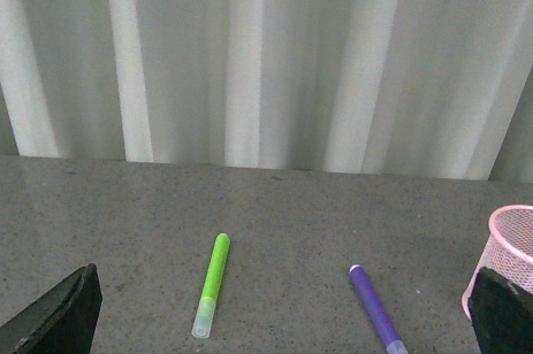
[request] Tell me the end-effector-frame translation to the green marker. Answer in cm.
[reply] The move is 3.8 cm to the left, 23.2 cm down and 22.0 cm forward.
